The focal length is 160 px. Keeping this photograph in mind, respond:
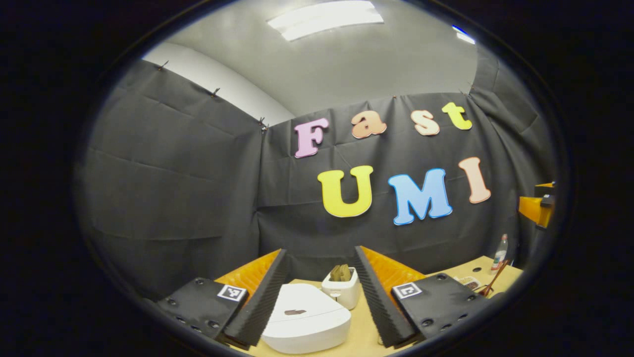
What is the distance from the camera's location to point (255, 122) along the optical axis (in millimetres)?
1378

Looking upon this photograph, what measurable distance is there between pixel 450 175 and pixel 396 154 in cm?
36.6

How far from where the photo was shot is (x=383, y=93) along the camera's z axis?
2.194 meters

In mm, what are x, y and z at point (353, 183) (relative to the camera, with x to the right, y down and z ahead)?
(212, 25, 920)

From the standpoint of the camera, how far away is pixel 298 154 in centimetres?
118.1

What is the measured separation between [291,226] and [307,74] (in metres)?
2.618

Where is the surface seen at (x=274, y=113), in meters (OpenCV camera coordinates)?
(-0.838, -1.432, 2.697)

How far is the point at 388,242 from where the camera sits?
29.05 inches

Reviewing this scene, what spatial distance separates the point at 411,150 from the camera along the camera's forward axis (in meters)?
0.802

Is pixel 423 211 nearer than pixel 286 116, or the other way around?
pixel 423 211

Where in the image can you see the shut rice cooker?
(306, 317)

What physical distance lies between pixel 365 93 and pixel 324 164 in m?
2.219

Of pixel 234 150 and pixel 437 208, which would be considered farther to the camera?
pixel 234 150

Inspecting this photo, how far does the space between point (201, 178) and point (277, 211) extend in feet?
1.936

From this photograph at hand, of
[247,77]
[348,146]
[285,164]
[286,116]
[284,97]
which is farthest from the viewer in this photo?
[286,116]

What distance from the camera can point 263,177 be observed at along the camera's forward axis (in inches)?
49.61

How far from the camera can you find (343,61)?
1720 millimetres

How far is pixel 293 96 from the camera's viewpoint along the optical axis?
106.68 inches
